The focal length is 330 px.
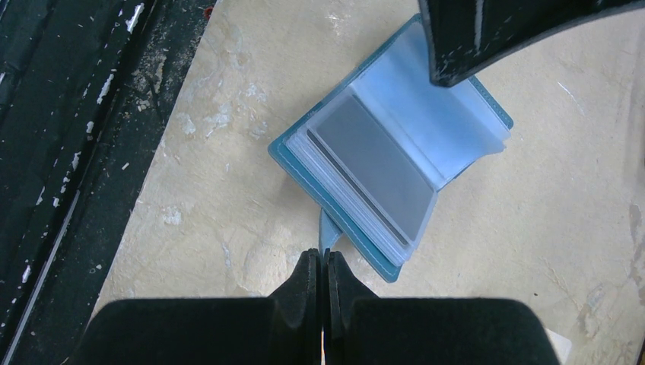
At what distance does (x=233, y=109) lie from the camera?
0.689 ft

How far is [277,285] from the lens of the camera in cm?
21.7

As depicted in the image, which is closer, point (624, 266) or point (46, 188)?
point (46, 188)

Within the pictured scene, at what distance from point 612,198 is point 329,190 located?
0.262 meters

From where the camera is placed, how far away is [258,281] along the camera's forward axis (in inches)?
8.46

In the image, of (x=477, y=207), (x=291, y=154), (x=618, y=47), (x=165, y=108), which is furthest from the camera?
(x=618, y=47)

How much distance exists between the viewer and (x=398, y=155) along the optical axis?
21.1 cm

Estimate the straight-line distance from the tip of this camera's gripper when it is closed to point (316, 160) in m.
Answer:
0.057

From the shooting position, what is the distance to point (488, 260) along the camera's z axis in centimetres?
25.1

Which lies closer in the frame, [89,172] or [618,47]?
[89,172]

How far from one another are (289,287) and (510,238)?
222 millimetres

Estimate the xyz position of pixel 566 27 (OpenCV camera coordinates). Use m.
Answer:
(0.093, -0.062, 0.127)

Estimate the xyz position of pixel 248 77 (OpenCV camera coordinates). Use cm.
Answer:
(-5.1, -7.0, 21.1)

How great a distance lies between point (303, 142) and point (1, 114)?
0.168 metres

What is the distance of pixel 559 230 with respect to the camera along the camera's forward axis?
266 mm

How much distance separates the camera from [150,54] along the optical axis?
215mm

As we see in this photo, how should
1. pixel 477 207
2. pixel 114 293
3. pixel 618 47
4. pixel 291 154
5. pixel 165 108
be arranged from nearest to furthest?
pixel 291 154 < pixel 114 293 < pixel 165 108 < pixel 477 207 < pixel 618 47

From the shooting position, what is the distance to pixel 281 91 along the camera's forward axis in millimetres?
216

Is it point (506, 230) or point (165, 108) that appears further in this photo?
point (506, 230)

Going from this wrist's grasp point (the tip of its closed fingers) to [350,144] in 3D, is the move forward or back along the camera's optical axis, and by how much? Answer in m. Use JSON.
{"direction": "forward", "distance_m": 0.042}

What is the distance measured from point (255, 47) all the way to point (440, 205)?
6.64 inches

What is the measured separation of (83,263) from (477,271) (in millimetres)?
274

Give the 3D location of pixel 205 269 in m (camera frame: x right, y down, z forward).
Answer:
(-0.078, 0.053, 0.208)

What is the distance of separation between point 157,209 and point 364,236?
0.127 meters

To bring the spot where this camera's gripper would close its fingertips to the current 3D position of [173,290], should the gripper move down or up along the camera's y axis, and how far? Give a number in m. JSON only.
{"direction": "down", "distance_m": 0.029}

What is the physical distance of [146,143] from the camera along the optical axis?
21.5 centimetres

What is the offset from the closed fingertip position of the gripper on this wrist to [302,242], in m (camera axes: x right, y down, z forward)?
(-0.015, 0.001, 0.074)
